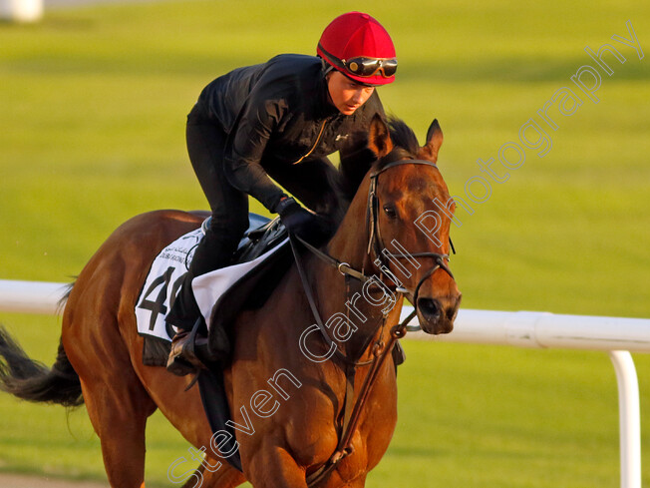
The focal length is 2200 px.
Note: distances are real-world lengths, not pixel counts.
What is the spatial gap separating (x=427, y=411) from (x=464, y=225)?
17.0 meters

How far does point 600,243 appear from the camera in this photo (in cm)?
3158

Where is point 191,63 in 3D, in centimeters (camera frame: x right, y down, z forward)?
(-400, -542, 6617)

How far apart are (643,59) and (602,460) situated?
4863cm

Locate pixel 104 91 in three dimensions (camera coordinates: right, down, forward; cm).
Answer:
(-596, -411, 5941)

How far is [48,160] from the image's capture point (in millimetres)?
43632

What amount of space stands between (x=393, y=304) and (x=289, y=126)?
31.9 inches

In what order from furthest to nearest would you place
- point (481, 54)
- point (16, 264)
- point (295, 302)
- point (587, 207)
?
point (481, 54) > point (587, 207) > point (16, 264) > point (295, 302)

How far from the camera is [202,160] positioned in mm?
8248

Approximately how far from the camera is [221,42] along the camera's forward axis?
237ft

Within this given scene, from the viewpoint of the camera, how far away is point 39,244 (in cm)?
2936

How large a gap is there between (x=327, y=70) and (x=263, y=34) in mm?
69522

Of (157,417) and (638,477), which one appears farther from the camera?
(157,417)

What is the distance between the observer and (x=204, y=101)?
8.33 m

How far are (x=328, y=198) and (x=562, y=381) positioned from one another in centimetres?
1054

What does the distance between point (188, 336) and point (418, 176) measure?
1.52 meters

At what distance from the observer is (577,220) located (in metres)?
34.5

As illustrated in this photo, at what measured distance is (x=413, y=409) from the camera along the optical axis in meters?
16.3

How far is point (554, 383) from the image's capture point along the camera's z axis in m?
18.1

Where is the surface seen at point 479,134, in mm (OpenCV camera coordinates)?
(3368, -2398, 48203)

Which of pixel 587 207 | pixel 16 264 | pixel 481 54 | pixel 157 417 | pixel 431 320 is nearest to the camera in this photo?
pixel 431 320

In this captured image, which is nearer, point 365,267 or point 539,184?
point 365,267
